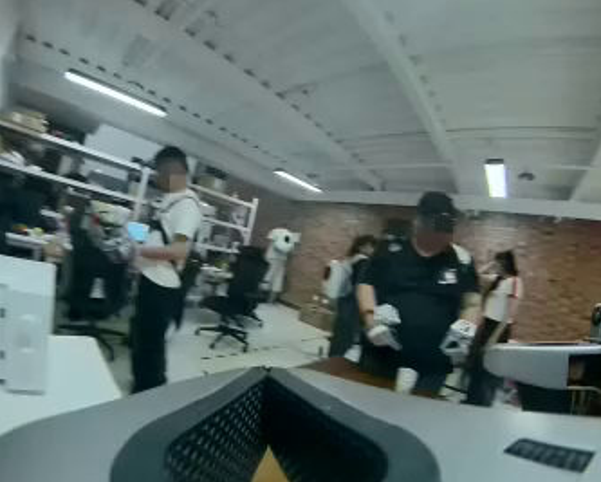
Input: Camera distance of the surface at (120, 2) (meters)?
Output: roughly 1.46 m
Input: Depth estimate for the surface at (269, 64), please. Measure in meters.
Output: roughly 2.28 m
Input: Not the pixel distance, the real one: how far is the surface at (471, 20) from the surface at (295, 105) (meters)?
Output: roughly 2.04 m
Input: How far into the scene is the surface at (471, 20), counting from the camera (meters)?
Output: roughly 1.34 m
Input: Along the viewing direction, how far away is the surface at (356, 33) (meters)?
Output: roughly 1.75 m
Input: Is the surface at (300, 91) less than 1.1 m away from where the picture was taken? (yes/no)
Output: no
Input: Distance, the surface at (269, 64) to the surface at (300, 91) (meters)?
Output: roughly 0.48 m
